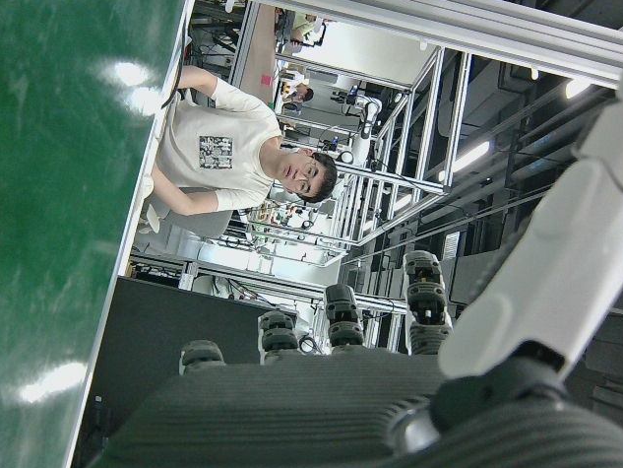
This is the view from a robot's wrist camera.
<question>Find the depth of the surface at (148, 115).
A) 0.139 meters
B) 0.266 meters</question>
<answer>B)</answer>
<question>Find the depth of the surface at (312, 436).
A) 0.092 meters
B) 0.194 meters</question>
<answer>A)</answer>
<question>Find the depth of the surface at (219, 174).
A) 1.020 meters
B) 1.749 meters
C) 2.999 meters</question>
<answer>B)</answer>
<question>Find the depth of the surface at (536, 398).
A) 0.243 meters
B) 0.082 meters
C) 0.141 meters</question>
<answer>B)</answer>
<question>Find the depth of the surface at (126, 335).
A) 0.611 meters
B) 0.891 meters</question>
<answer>A)</answer>
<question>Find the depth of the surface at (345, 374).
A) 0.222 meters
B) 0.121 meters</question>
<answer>B)</answer>
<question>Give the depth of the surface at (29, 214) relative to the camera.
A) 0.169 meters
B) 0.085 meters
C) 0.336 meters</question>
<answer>A)</answer>
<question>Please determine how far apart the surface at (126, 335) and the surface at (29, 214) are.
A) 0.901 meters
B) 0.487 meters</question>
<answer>B)</answer>
